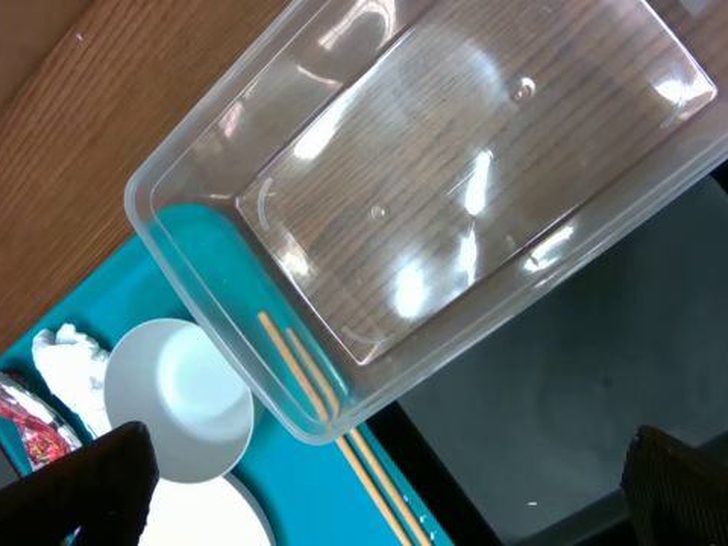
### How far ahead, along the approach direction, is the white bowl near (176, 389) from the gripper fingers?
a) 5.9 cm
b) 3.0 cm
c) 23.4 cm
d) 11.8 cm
c) 23.4 cm

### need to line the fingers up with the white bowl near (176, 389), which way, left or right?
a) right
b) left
b) left

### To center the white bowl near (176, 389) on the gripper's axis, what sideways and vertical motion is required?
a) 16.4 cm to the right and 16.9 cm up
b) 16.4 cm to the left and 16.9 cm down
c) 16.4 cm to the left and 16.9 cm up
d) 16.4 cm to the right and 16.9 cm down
b) 16.4 cm to the left and 16.9 cm down

